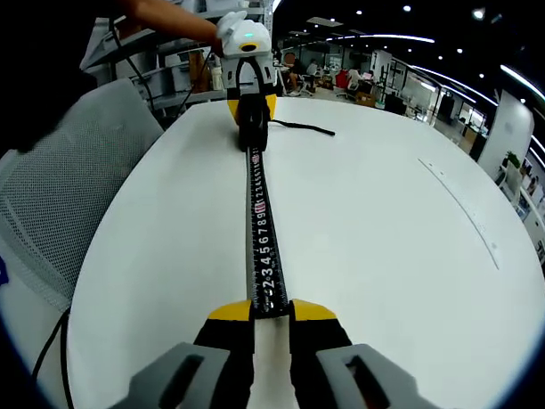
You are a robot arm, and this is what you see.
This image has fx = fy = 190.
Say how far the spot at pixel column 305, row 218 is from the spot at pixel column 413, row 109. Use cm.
600.3 cm.
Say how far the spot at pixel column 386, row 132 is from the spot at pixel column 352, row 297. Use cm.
47.0 cm.
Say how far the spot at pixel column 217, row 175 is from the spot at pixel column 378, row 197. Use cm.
21.3 cm.
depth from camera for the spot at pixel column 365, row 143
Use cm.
33.9 cm.
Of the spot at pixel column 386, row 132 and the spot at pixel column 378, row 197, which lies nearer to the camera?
The spot at pixel column 378, row 197.
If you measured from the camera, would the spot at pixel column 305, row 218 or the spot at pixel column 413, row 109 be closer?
The spot at pixel column 305, row 218.
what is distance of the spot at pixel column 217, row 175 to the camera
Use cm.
23.9 cm.
